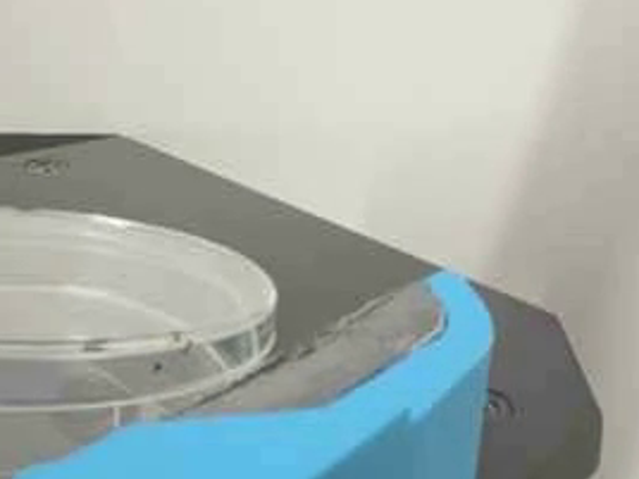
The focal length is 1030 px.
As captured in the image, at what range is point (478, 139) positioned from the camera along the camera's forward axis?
1.222 feet

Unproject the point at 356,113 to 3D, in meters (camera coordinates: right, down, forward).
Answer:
(0.015, -0.052, 0.418)

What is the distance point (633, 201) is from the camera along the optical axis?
0.324 meters

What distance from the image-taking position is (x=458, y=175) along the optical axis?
0.378 metres

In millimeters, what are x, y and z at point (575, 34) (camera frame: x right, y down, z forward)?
(84, -68, 337)

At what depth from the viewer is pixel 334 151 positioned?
42.8cm

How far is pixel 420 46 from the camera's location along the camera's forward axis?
390mm

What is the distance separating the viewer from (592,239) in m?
0.336

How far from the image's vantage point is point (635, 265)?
0.324 metres

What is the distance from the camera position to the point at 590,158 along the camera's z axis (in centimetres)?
33.7

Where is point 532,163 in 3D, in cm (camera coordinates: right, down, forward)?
(7.4, -2.6, 35.5)

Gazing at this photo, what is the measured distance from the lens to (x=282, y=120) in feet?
1.478
